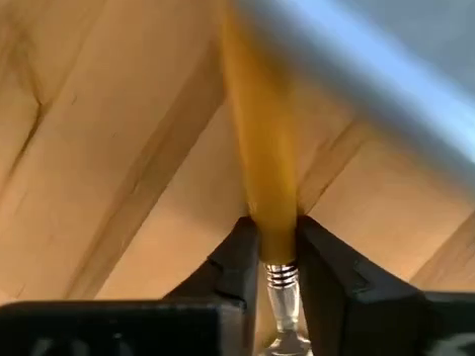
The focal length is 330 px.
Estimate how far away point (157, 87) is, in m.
0.101
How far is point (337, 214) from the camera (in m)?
0.107
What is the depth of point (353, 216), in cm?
10.8
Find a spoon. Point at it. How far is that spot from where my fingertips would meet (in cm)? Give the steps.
Where the fingertips would meet: pixel (277, 230), depth ≈ 10.9 cm
Spoon: pixel (262, 184), depth ≈ 9.4 cm
Forward = object depth − fingertip depth = 9.4 − 10.9 = -1.5 cm
Right of the fingertips ≈ -0.6 cm
Down from the fingertips ≈ -1.6 cm
Distance = √(forward² + right² + down²) = √((-1.5)² + (-0.6)² + (-1.6)²) = 2.3 cm
